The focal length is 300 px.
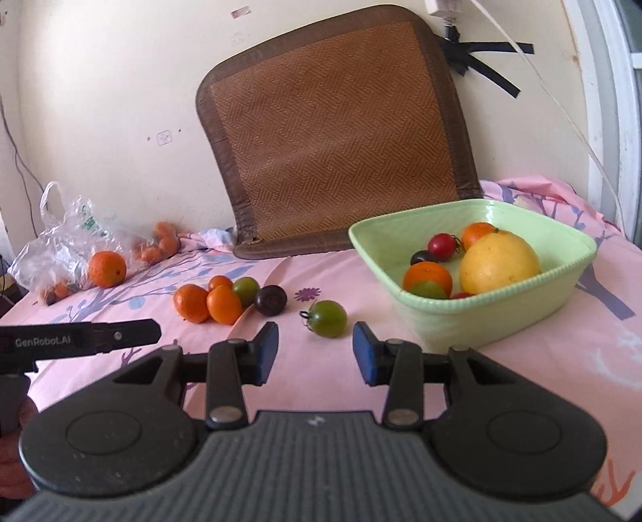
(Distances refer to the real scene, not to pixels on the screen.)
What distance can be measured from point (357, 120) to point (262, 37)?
0.683ft

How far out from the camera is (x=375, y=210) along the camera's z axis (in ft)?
1.424

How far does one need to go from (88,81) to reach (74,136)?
0.461 ft

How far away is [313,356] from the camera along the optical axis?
20.3cm

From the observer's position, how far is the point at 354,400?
16.0cm

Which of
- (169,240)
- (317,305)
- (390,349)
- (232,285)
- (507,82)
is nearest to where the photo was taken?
(390,349)

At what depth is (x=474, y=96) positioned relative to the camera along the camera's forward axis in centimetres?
35.6

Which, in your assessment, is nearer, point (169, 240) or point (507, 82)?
point (507, 82)

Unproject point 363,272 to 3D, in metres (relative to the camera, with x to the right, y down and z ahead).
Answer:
(0.052, 0.015, 0.309)

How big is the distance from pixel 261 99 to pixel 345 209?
215mm

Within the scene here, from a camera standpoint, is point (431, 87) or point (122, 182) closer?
point (431, 87)

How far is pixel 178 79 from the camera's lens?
0.423 metres

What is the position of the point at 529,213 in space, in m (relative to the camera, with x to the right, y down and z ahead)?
(0.202, -0.041, 0.225)

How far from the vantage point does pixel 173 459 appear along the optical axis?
0.127 feet

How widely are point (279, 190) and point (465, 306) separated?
38.1 cm

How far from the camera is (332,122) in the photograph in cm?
40.3

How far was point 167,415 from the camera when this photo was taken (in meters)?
0.051

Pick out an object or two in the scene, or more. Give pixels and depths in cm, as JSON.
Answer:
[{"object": "rough woven mat", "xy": [337, 136], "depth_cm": 40.9}, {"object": "glossy plastic bowl", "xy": [497, 317], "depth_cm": 14.3}]
